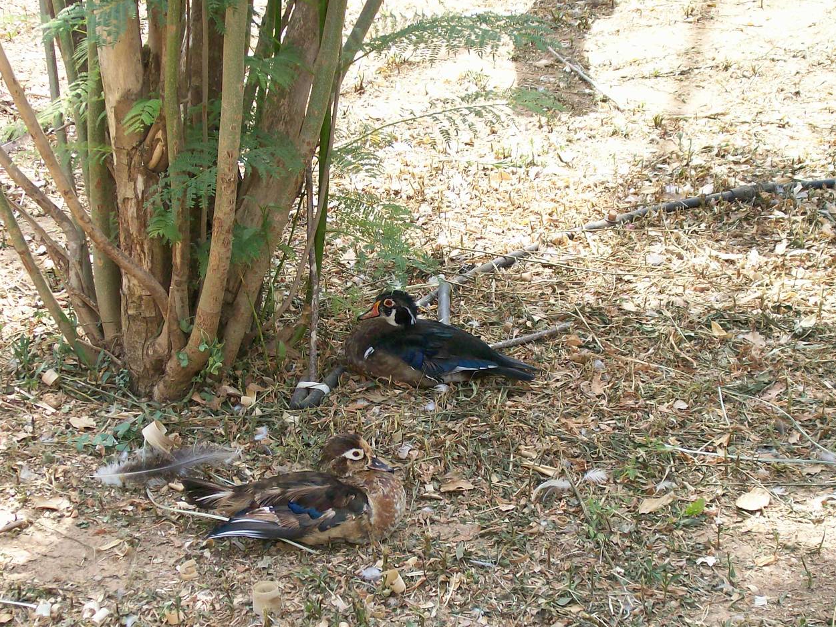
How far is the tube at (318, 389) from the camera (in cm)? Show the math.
Edge pixels: (290, 397), (344, 372)
Physical size ~ 11.1 cm
Size in pixels = sqrt((344 - 290)**2 + (397 - 372)**2) = 60 px
Focal length ~ 2160 px
Distance = focal length * physical size / size in pixels = 2160 * 11.1 / 60 = 399.6 cm
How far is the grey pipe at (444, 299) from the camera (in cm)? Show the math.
Edge pixels: (444, 279), (443, 323)
Physical size ~ 8.7 cm
Size in pixels = sqrt((444 - 443)**2 + (323 - 279)**2) = 44 px
Distance = focal length * physical size / size in pixels = 2160 * 8.7 / 44 = 427.1 cm
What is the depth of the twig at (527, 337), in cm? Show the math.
Edge pixels: (493, 348), (572, 325)
Physical size ~ 16.5 cm
Size in pixels = sqrt((572 - 493)**2 + (348 - 325)**2) = 82 px
Distance = focal length * physical size / size in pixels = 2160 * 16.5 / 82 = 434.6 cm
